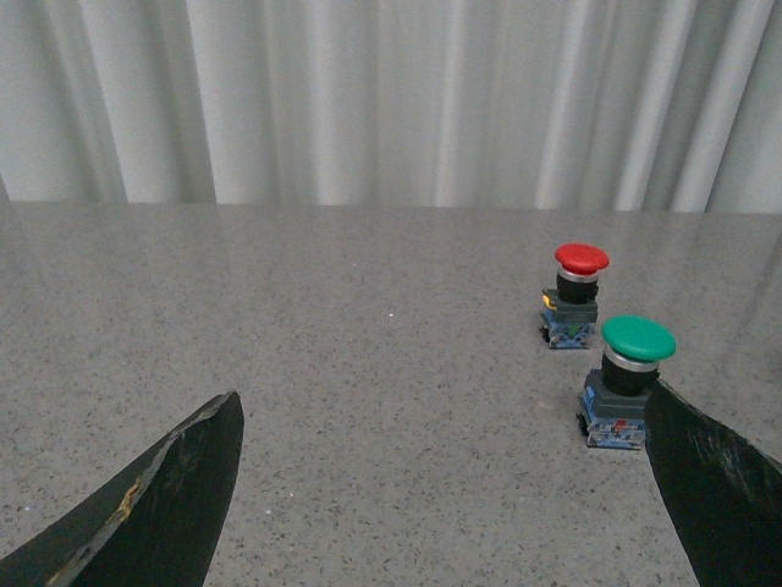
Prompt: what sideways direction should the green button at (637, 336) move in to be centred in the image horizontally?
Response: left

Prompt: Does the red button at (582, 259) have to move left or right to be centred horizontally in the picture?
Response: left

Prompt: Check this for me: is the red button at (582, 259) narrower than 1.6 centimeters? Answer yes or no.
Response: no

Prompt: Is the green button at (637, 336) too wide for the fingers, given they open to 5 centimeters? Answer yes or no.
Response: no

